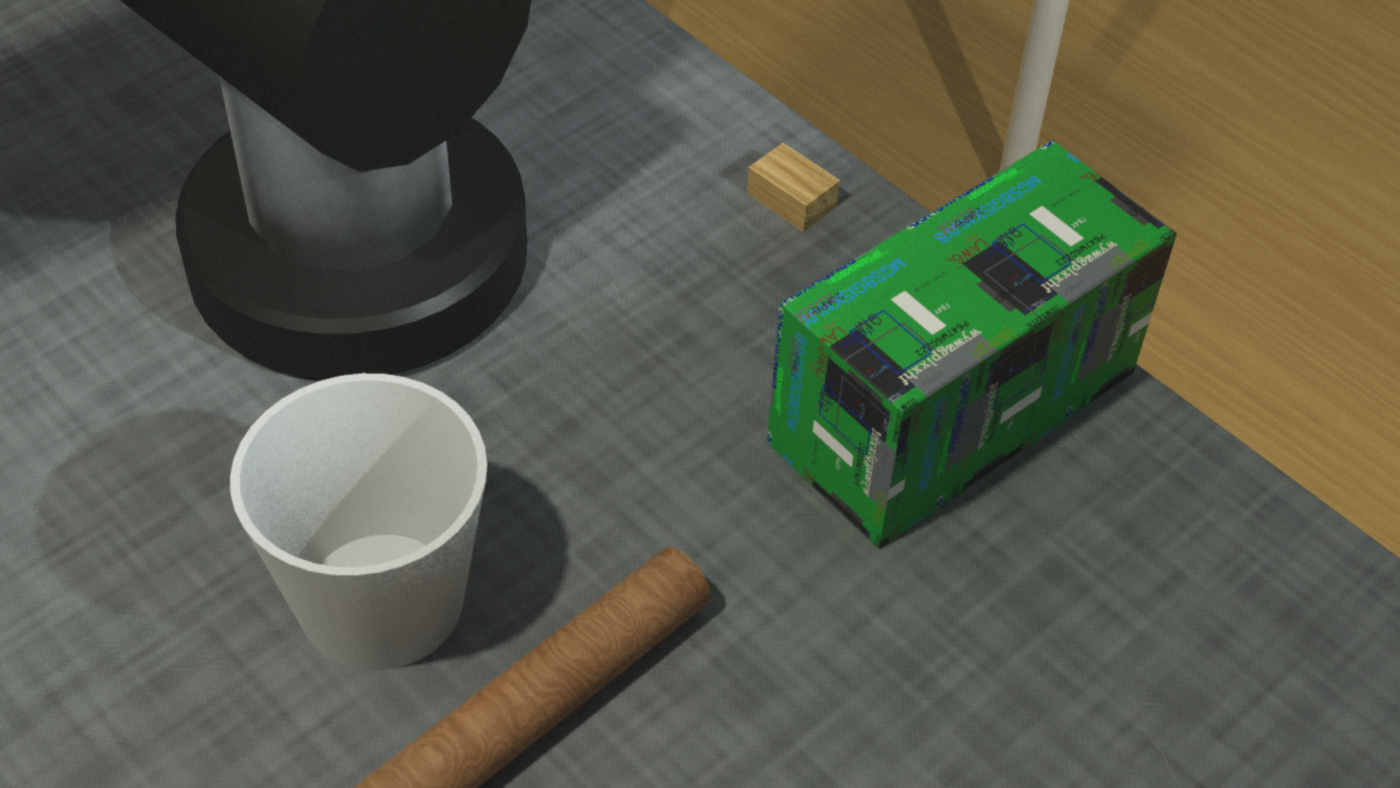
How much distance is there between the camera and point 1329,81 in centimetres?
189.9

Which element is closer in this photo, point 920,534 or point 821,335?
point 821,335

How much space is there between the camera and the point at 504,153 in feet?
2.612

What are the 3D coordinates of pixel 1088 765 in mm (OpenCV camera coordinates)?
(133, 127, 661)

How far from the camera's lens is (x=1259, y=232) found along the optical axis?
5.777ft

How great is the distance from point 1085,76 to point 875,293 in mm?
1274

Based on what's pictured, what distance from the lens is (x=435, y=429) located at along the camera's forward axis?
2.187ft

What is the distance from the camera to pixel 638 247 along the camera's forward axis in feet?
2.664

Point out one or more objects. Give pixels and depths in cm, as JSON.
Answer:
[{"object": "box", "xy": [963, 339], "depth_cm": 67.6}]

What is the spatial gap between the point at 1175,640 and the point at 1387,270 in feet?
3.769

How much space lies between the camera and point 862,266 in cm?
69.7

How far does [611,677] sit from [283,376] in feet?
0.639

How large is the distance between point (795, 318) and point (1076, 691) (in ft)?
0.538

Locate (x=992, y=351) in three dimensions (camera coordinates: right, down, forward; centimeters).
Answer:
(10.2, -1.5, 67.3)

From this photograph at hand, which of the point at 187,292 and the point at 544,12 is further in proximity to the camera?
the point at 544,12

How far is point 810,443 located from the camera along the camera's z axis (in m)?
0.718

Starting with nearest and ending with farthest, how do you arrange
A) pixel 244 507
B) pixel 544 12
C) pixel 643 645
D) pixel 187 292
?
pixel 244 507 < pixel 643 645 < pixel 187 292 < pixel 544 12

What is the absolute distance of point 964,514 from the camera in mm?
728
